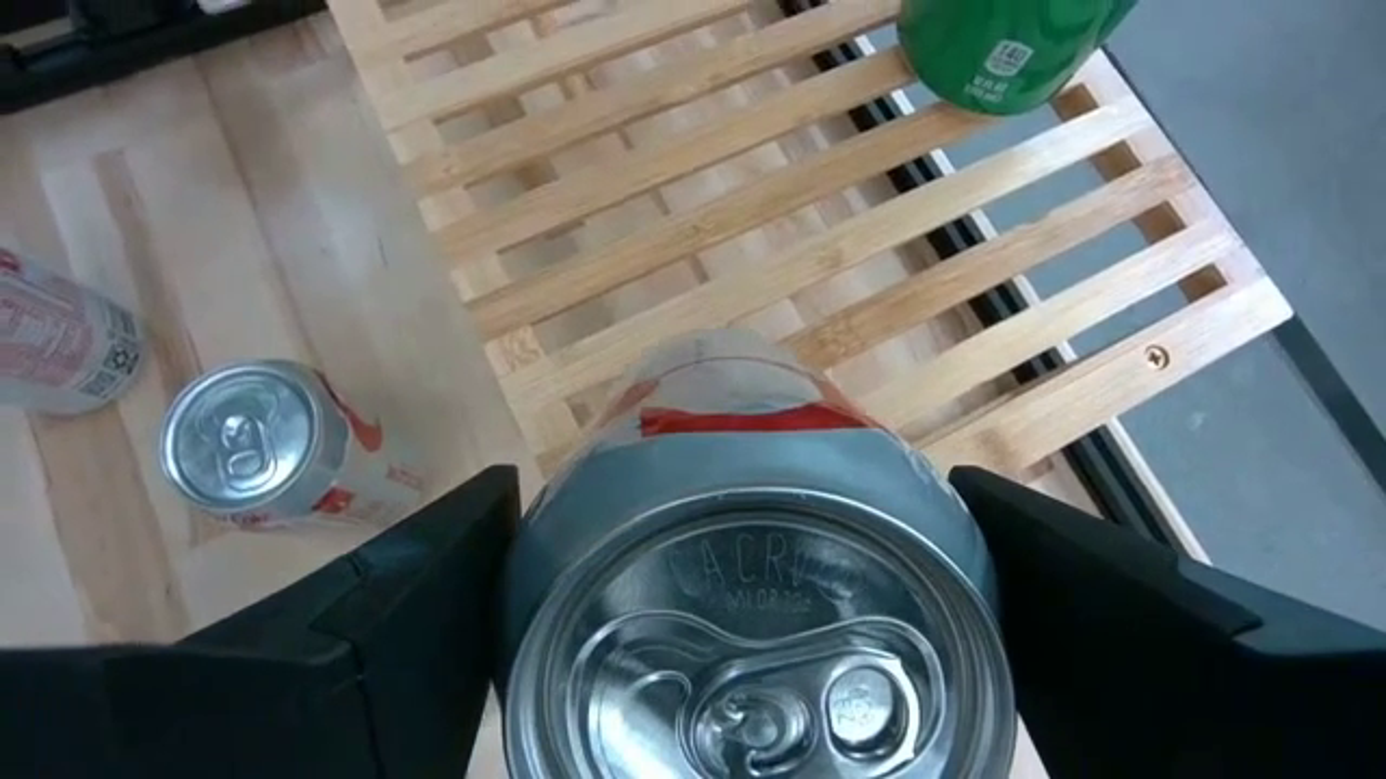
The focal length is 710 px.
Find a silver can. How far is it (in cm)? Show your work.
Position in the image: (276, 457)
Endpoints: (286, 361), (292, 519)
Size in pixels = √((292 - 286)² + (519 - 361)²) = 158 px
True size ≈ 5.7 cm
Depth = focal length · true size / size in pixels = 710 · 5.7 / 158 = 25.6 cm
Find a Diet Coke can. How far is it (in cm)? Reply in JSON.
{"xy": [70, 334], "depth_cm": 31.8}
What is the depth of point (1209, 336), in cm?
23.8
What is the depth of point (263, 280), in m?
0.389
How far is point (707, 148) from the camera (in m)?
0.242
